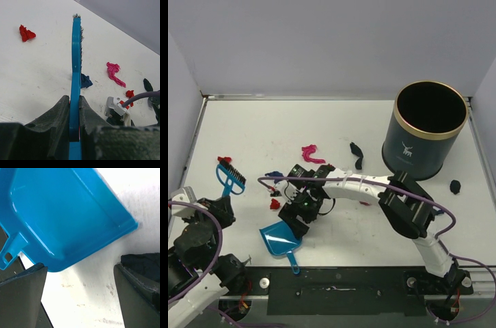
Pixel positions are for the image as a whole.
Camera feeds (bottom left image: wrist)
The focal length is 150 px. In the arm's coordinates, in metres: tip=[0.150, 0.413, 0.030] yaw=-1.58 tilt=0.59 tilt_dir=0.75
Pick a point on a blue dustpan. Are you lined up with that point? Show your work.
Blue dustpan: at (59, 218)
Spot straight below the gripper: (82, 262)
Error right in the image ~ -0.030 m
Error up in the image ~ 0.043 m
Image right, in the arm's axes = (cos(yaw), sin(yaw)) = (cos(-1.58), sin(-1.58)) = (-0.009, -1.000)
Image up, in the arm's axes = (-sin(yaw), cos(yaw)) = (1.000, -0.009)
Move = error right * image right + error up * image up = -0.030 * (-0.009, -1.000) + 0.043 * (1.000, -0.009) = (0.043, 0.030) m
New position = tip + move = (0.150, 0.413) + (0.043, 0.030) = (0.193, 0.443) m
Length of the move = sqrt(0.043**2 + 0.030**2) = 0.052 m
Lined up (within 0.02 m)? 0.052 >= 0.02, so no
